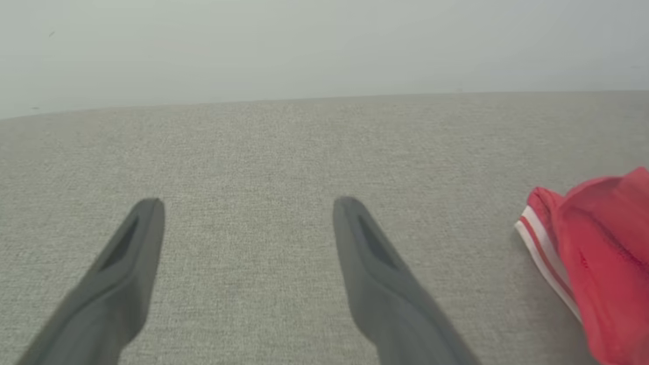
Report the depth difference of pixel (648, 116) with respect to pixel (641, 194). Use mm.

214 millimeters

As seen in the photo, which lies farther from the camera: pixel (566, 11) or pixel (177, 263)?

pixel (566, 11)

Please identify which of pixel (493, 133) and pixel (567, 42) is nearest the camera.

pixel (493, 133)

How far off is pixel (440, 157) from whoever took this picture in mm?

349 millimeters

